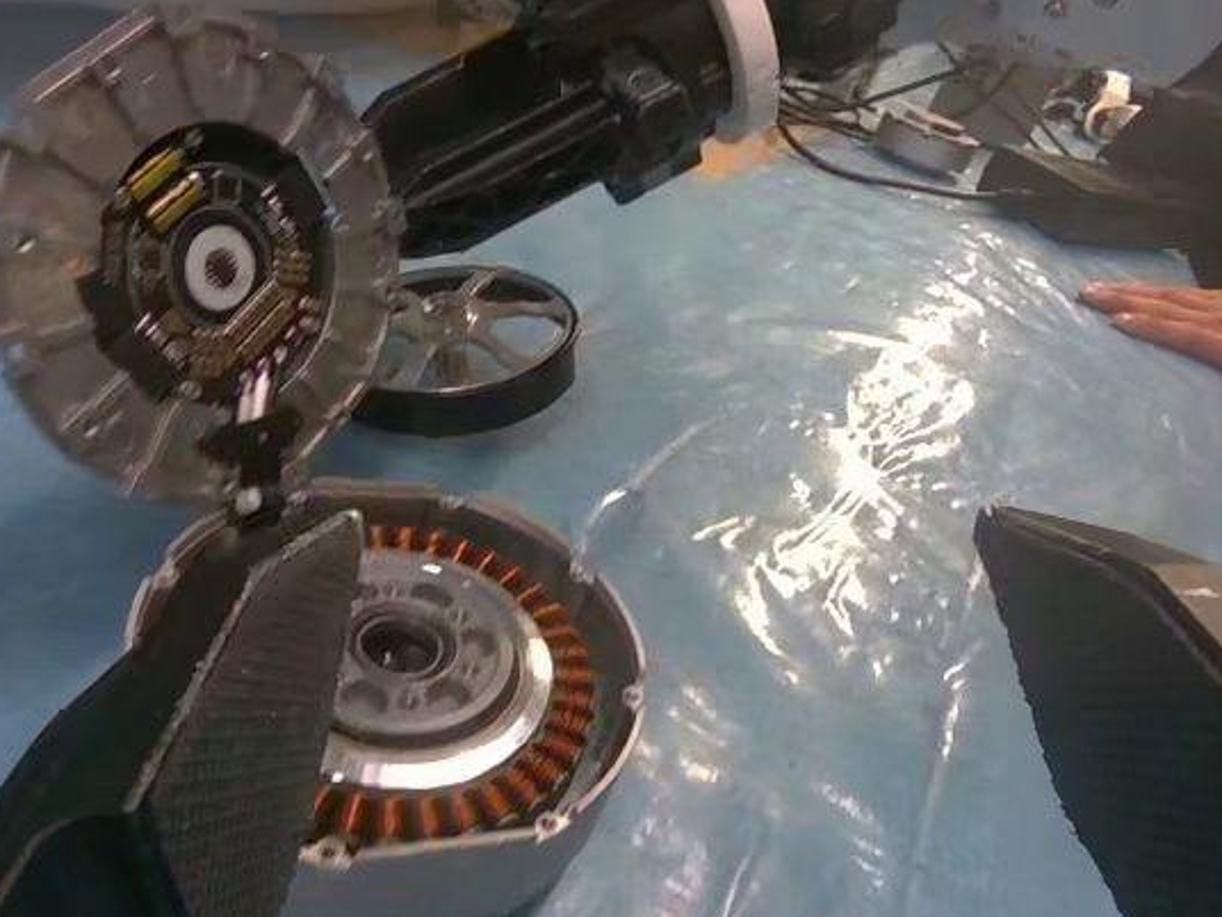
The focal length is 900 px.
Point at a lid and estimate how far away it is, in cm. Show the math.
Location: (188, 224)
Edges: (146, 496), (218, 16)
Span in the image = sqrt((218 - 146)^2 + (496 - 16)^2) = 485 px
Physical span: about 8.4 cm
Depth = focal length * physical span / span in the image = 900 * 8.4 / 485 = 15.6 cm
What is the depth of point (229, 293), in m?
0.173
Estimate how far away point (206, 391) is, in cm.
17.2
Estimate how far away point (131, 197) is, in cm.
15.1
